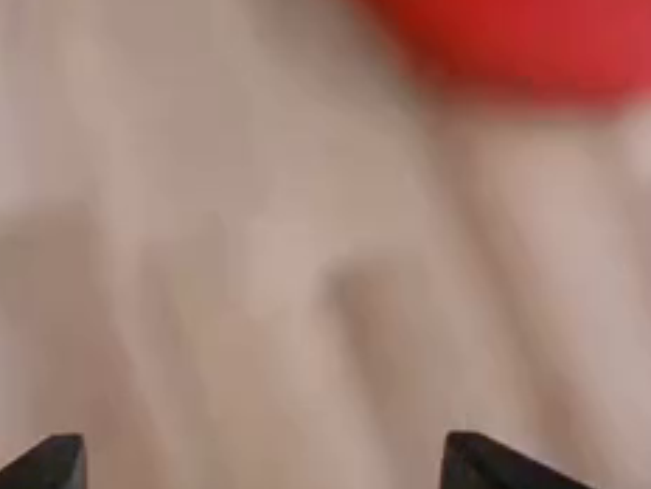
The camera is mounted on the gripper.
Work out how far point <23, 164> is from point <287, 209>. (in m) Round it. Tell me briefly. 0.08 metres
Where along the depth axis is point <287, 209>, counting from the camera (m)? Round it. Answer in a sentence. The camera is 0.27 metres from point <287, 209>.
How far off is point <23, 164> from whoever took this picture (m)? Round it. Answer in a sentence. Point <23, 164> sits about 0.26 metres away.
Are the camera and point <259, 184> less than 0.4 metres apart? Answer yes or no. yes
distance point <150, 307> and point <259, 184>
(in m) Round it. Tell me briefly. Close to 0.05 metres.
How far off is point <276, 178> from whoever took this picture (m)? Round it. Tell me briefly. Around 0.27 metres.
In this picture, how far from the camera is point <489, 77> (m)? Round it. Tell me briefly. Looks like 0.26 metres.
